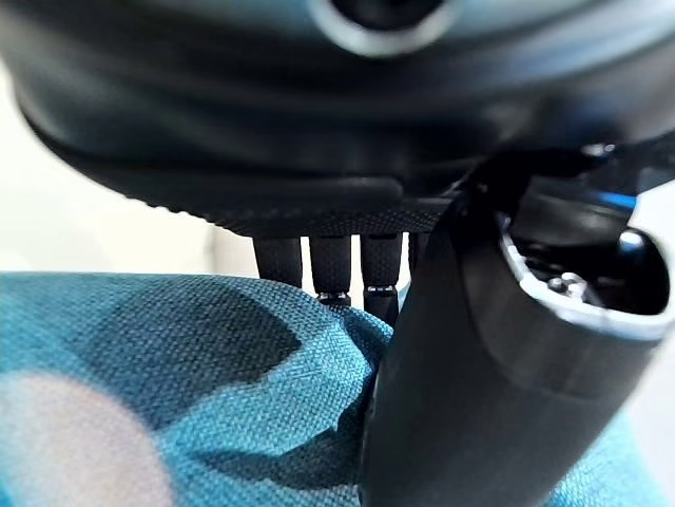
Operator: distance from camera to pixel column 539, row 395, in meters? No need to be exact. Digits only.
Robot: 0.06
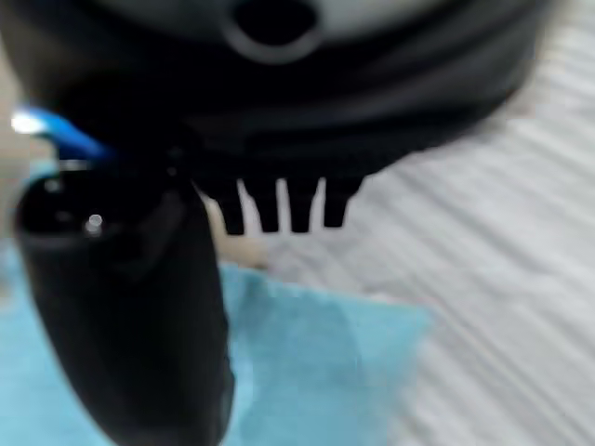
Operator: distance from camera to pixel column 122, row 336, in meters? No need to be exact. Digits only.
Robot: 0.06
